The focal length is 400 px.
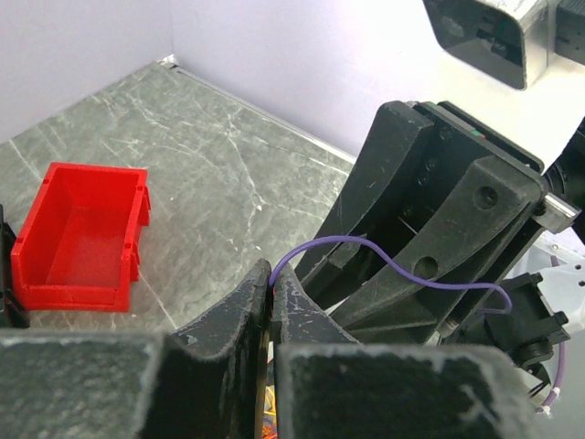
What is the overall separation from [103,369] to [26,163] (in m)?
0.686

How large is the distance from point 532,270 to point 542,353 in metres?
0.277

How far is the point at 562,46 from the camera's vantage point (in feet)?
0.418

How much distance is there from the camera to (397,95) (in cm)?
66.6

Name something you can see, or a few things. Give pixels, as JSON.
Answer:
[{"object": "purple cable", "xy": [380, 252]}]

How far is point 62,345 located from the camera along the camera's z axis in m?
0.034

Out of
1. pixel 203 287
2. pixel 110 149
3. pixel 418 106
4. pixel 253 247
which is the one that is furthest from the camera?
pixel 110 149

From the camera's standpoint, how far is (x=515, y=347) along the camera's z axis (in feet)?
1.372

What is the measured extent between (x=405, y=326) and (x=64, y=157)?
0.620 meters

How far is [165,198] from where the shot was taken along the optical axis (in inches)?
23.54

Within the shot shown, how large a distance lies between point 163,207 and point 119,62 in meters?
0.340

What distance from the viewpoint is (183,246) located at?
55.2 centimetres

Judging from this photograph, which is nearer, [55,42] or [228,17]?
[55,42]

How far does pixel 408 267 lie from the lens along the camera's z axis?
0.492 feet

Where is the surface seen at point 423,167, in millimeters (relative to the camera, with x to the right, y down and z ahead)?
(54, -21, 162)

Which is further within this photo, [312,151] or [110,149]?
[312,151]

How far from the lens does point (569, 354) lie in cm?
56.2

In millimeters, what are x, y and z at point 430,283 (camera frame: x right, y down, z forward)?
(51, 23, 145)
